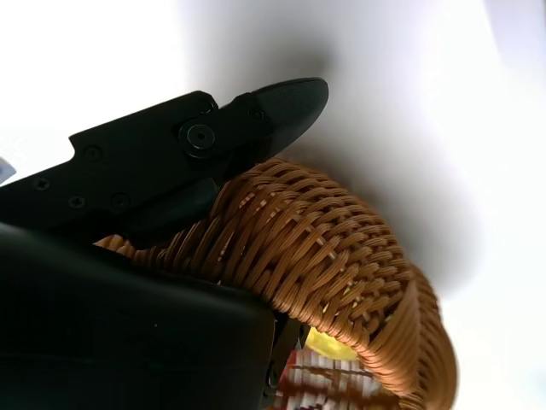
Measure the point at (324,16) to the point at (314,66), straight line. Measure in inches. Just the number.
0.7
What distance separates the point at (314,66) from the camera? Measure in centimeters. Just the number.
13.4
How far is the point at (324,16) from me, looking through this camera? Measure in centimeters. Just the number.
12.2
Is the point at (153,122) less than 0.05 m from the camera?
Nope
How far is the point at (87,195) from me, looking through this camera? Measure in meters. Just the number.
0.068
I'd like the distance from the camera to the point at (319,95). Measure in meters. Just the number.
0.101
